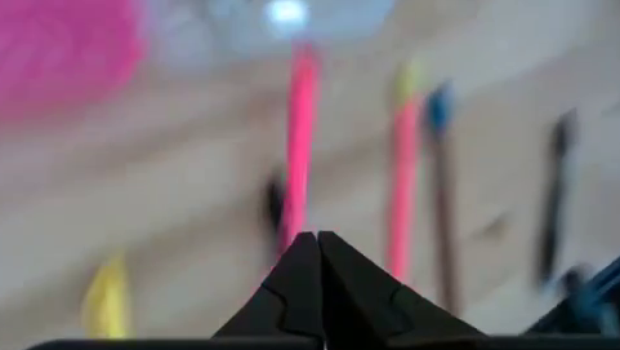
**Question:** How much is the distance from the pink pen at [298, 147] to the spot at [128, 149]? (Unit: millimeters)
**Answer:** 97

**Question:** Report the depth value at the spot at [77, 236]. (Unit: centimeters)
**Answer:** 19

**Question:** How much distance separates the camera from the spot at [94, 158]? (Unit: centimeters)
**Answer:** 20

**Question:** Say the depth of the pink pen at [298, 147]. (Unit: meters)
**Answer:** 0.25

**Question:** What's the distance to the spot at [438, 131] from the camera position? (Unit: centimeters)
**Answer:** 31

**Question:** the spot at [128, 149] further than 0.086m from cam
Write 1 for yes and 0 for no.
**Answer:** 1

